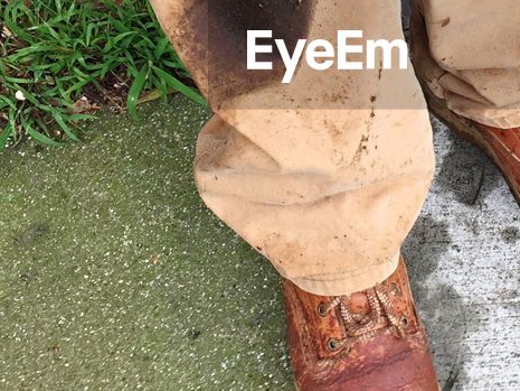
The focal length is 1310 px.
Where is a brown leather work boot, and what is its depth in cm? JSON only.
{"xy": [370, 388], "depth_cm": 96.3}
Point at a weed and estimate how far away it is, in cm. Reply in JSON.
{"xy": [60, 54], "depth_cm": 113.3}
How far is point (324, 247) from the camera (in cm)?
93.0
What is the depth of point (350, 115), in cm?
87.0
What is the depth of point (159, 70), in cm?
114.0
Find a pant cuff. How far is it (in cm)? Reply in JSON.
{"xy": [344, 279], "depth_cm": 95.5}
